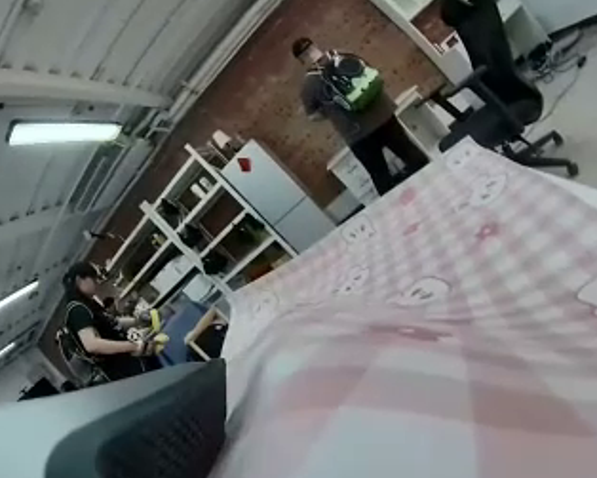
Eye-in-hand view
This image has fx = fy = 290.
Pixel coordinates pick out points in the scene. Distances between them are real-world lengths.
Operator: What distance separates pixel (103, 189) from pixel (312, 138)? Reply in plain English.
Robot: Best guess: 2.74 m.
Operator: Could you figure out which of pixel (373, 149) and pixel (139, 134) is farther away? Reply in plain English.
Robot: Pixel (139, 134).
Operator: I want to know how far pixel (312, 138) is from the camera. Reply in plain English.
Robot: Its depth is about 3.25 m.
